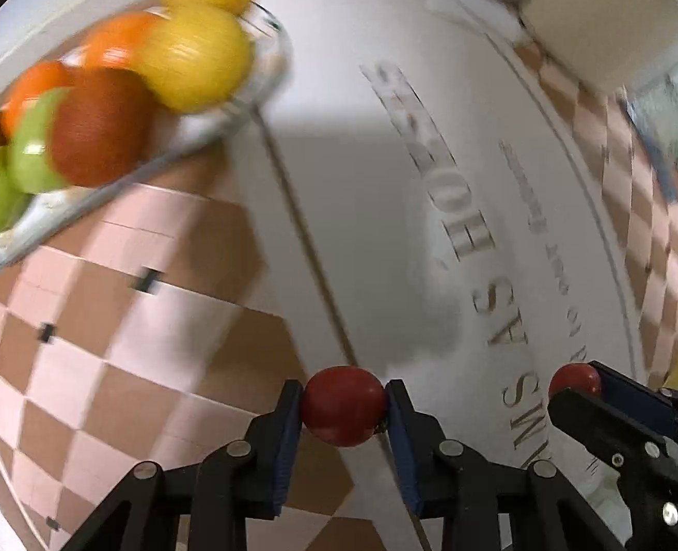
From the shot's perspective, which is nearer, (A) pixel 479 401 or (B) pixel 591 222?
(A) pixel 479 401

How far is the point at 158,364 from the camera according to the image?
145mm

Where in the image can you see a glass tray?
(241,105)

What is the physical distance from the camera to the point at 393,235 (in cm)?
17.5

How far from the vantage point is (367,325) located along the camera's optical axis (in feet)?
0.540

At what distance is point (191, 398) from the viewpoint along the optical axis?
0.476 feet

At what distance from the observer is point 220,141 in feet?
0.555

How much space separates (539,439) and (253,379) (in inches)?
7.71

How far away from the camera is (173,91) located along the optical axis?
119mm

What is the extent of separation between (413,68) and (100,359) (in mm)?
288

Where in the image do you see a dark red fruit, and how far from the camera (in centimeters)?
(99,125), 9.9 centimeters

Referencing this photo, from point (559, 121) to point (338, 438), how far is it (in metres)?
0.320

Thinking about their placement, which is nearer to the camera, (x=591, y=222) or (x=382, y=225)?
(x=382, y=225)

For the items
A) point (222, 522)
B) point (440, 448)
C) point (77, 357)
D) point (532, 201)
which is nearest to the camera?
point (222, 522)

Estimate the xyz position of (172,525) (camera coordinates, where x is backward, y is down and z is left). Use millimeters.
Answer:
(-56, 65, 45)

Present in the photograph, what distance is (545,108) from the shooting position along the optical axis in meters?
0.221

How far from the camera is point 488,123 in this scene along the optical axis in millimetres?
204

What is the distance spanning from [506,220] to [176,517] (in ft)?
0.754

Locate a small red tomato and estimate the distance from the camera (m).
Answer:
(344, 409), 0.105 m

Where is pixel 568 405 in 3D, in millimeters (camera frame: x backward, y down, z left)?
(-93, 49, -91)
